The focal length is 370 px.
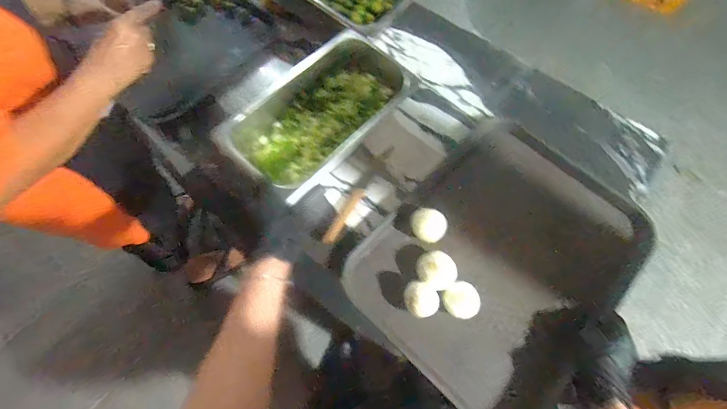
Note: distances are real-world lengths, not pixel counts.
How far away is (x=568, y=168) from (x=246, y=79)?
2.156ft

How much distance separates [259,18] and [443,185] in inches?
21.59

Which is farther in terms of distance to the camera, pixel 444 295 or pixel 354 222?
pixel 354 222

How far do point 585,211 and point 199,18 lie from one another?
2.809 feet

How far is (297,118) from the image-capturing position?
2.108ft

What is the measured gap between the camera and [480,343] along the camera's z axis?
1.796ft

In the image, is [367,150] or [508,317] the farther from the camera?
[367,150]

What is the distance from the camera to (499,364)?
532 mm

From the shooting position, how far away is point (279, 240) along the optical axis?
565mm

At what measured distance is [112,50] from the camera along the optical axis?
1.809 ft

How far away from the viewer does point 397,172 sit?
2.157 feet

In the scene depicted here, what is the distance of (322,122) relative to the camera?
0.639 metres

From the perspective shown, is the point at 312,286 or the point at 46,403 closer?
the point at 312,286

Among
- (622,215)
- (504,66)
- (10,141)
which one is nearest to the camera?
(10,141)

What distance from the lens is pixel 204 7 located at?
30.76 inches

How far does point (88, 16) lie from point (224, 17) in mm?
247

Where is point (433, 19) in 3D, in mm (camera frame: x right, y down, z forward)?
(156, -416, 814)

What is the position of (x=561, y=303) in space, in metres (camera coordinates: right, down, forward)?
(0.307, 0.153, 0.578)

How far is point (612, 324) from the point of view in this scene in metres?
0.525

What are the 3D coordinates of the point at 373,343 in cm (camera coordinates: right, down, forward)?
(1.3, 19.7, 52.7)

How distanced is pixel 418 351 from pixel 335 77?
480mm

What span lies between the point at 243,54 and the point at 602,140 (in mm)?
743

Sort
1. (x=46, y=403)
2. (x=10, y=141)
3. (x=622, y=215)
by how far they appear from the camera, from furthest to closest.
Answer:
1. (x=46, y=403)
2. (x=622, y=215)
3. (x=10, y=141)
